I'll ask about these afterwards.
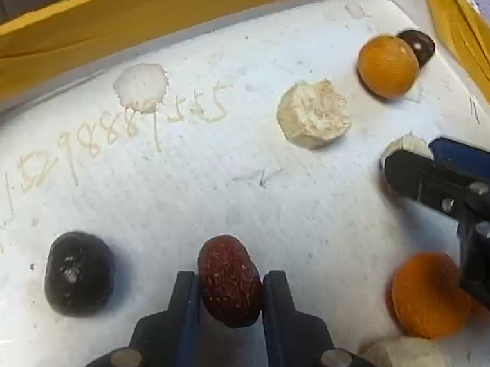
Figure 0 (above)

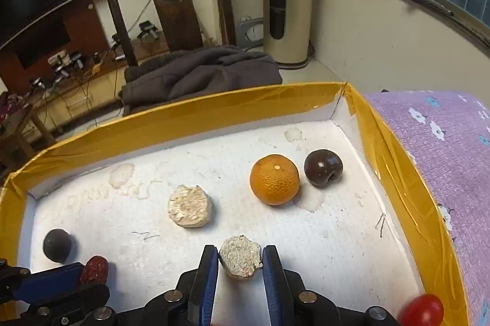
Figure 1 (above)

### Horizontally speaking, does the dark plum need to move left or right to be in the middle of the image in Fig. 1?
left

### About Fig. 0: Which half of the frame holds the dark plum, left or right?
left

